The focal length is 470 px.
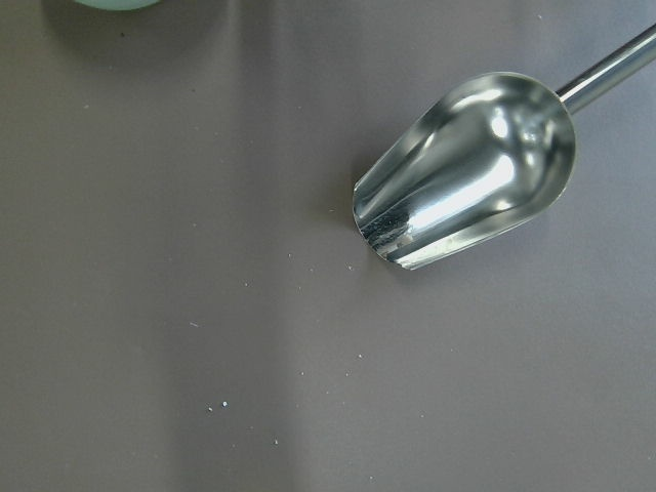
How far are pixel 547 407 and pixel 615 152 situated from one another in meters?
0.189

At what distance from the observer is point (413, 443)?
0.338 meters

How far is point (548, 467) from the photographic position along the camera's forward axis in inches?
13.29

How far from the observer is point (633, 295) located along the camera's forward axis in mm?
337

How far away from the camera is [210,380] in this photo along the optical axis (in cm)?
34.0

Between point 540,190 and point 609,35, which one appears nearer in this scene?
point 540,190

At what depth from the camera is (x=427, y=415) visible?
338 millimetres

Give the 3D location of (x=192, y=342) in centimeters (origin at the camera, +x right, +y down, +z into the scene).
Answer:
(-9.8, 7.1, 34.0)

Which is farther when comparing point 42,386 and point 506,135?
point 42,386

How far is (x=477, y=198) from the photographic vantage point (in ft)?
1.030

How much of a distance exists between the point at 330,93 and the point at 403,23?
0.073 metres

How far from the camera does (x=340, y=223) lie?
340mm

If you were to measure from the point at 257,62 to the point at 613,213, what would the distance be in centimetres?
27.7

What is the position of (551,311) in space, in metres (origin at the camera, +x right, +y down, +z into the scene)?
(0.159, 0.048, 0.338)

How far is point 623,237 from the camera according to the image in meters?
0.338

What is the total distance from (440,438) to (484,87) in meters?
0.243

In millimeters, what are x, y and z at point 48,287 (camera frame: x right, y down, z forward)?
(-202, 31, 341)

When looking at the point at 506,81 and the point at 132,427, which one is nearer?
the point at 506,81

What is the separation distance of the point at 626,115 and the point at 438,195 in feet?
0.506

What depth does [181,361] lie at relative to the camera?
1.116 ft

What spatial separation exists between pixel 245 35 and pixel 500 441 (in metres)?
0.344
